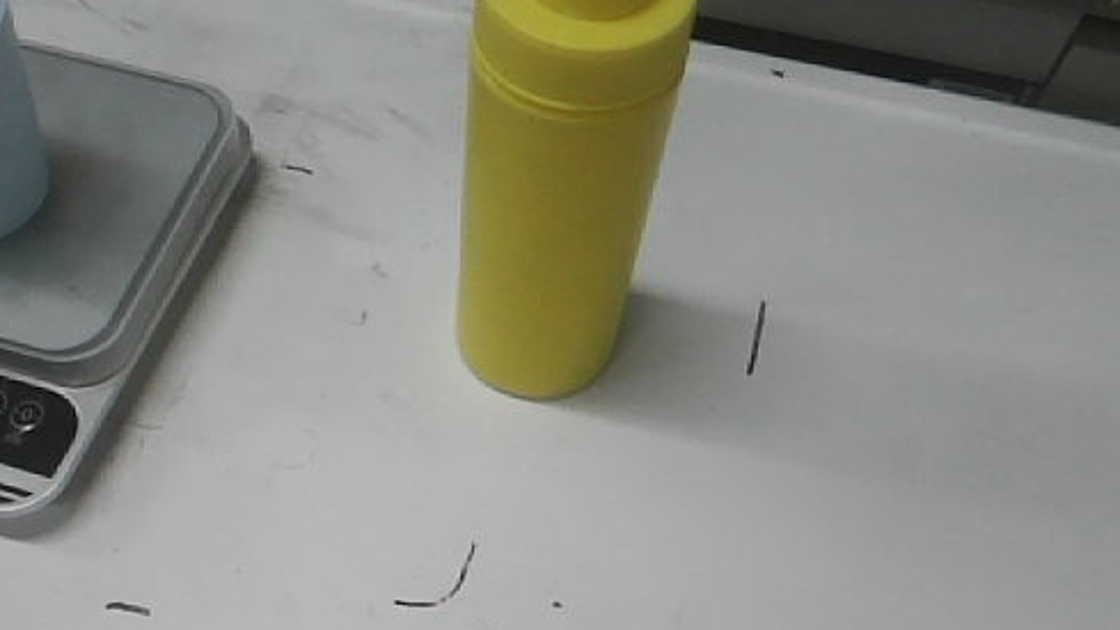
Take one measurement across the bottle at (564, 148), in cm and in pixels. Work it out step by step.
Real span ≈ 6.2 cm
Edge pixels: (467, 117), (657, 178)
Apparent span = √((657 - 467)² + (178 - 117)²) = 200 px
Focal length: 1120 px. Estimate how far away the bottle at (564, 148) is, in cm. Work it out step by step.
Depth = focal length · real span / apparent span = 1120 · 6.2 / 200 = 34.7 cm
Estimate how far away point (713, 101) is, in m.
0.526
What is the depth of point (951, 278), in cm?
47.7
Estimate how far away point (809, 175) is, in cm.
50.5
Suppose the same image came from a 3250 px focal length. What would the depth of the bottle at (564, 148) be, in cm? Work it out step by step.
Depth = focal length · real span / apparent span = 3250 · 6.2 / 200 = 100.8 cm
